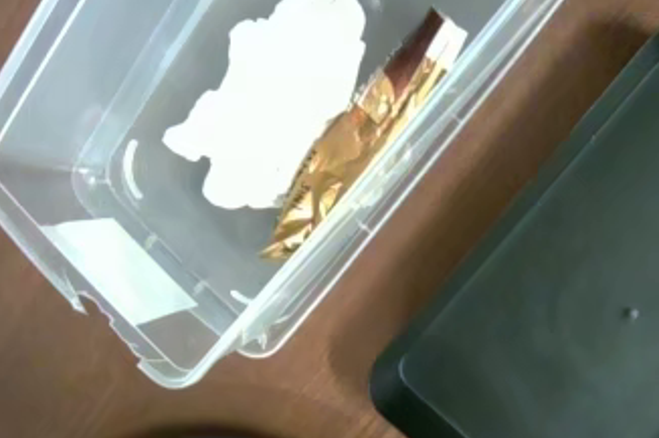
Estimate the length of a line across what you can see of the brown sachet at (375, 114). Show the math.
Physical span ≈ 15.6 cm
Endpoints: (272, 234), (454, 25)
Span in the image = √((454 - 272)² + (234 - 25)²) = 277 px
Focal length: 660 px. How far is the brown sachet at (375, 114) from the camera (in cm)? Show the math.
Distance from the camera = focal length · physical span / span in the image = 660 · 15.6 / 277 = 37.2 cm
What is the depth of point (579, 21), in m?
0.367
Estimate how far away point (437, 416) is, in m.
0.422
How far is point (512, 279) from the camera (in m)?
0.398
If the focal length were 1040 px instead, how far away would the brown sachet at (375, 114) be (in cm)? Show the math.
Distance from the camera = focal length · physical span / span in the image = 1040 · 15.6 / 277 = 58.6 cm
